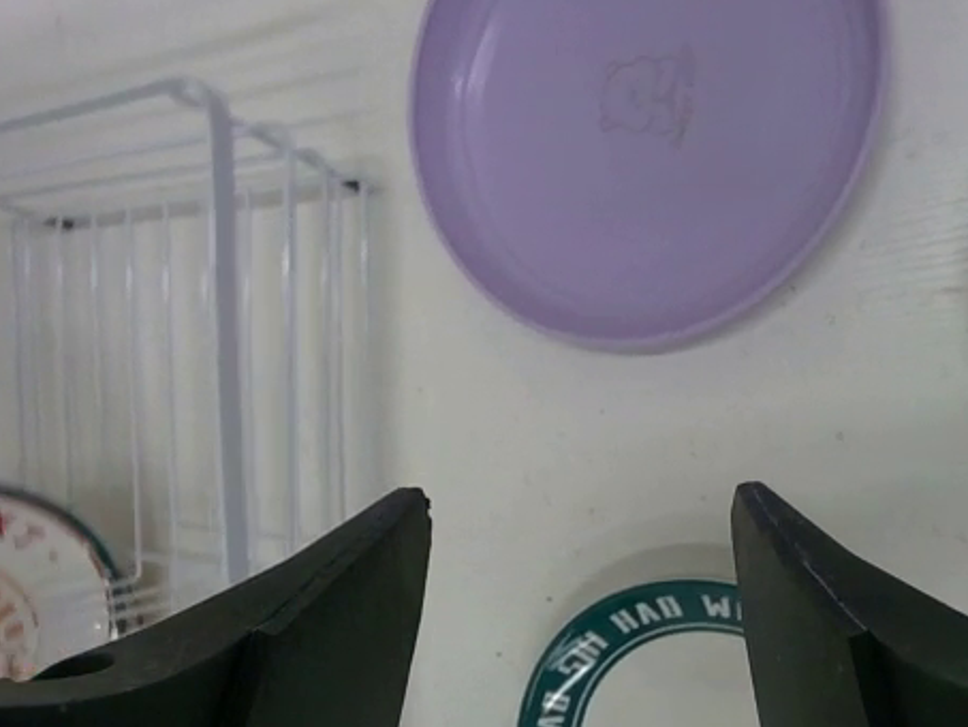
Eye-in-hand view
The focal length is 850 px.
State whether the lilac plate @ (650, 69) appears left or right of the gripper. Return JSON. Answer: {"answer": "right"}
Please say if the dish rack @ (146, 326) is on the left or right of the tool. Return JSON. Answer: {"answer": "left"}
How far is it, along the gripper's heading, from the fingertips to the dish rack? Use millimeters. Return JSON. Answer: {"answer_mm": 260}
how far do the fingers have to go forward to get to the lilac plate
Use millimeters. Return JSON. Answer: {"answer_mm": 237}
